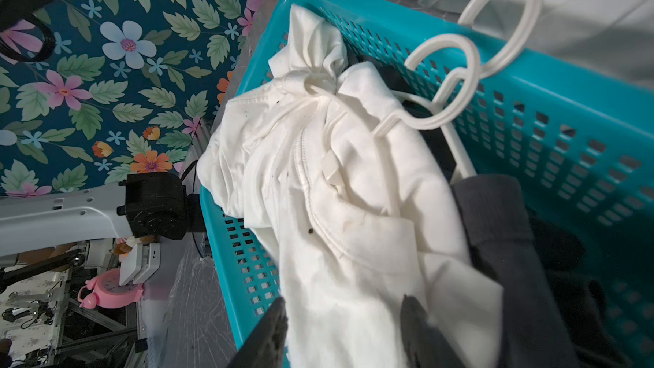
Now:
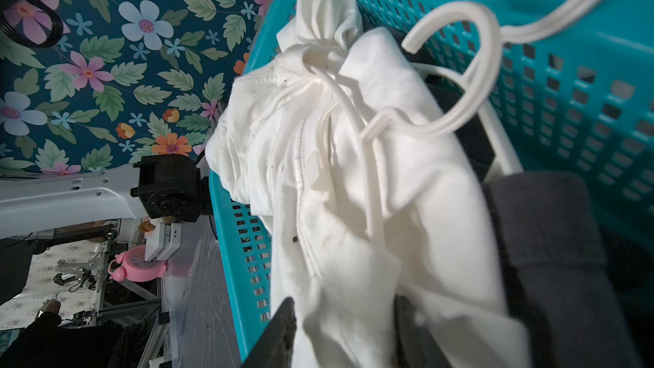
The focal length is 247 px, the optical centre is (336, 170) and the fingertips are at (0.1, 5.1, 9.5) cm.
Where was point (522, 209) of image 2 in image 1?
[475, 202]
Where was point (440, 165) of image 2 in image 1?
[420, 174]
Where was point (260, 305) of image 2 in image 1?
[257, 313]
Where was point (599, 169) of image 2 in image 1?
[540, 176]
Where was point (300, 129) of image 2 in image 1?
[299, 138]
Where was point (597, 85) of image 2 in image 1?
[527, 114]
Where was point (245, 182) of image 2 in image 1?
[239, 197]
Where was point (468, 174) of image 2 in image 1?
[441, 178]
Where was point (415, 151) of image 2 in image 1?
[403, 162]
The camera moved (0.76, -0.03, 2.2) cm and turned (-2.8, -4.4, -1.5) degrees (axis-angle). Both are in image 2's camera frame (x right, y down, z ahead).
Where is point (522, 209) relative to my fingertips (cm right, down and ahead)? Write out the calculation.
In image 1: (475, 202)
Lens distortion: small
With the camera's turn undone = (475, 202) rotated by (2.8, 4.4, 1.5) degrees = (499, 195)
Disparity in x = 499 - 522 = -23 px
Pixels from centre = 499 - 336 = 163 px
Depth = (focal length * move right - pixels from centre * move ahead) / disparity = (247 * 0.76 - 163 * 2.2) / (-23) = (187.72 - 358.6) / (-23) = -170.88 / (-23) = 7.4 cm
Right of the camera = (x - centre x) * depth / focal length = (522 - 336) * 7.4 / 247 = 5.6 cm
Down from the camera = (y - centre y) * depth / focal length = (209 - 170) * 7.4 / 247 = 1.2 cm
Offset = (right, down, depth) - fingertips = (5.6, 1.2, 7.4) - (0.1, 5.1, 9.5) = (5.5, -3.9, -2.1) cm
Is that point where the fingertips would close? no
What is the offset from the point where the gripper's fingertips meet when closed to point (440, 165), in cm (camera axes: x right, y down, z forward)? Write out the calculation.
In image 1: (420, 174)
Lens distortion: small
With the camera's turn undone = (420, 174) rotated by (2.8, 4.4, 1.5) degrees = (442, 164)
Disparity in x = 442 - 440 = 2 px, too small to triangulate
Depth ≈ 9.2 cm
Right of the camera = (x - centre x) * depth / focal length = (440 - 336) * 9.2 / 247 = 3.9 cm
Down from the camera = (y - centre y) * depth / focal length = (165 - 170) * 9.2 / 247 = -0.2 cm
Offset = (right, down, depth) - fingertips = (3.9, -0.2, 9.2) - (0.1, 5.1, 9.5) = (3.8, -5.3, -0.3) cm
Is that point where the fingertips would close? no
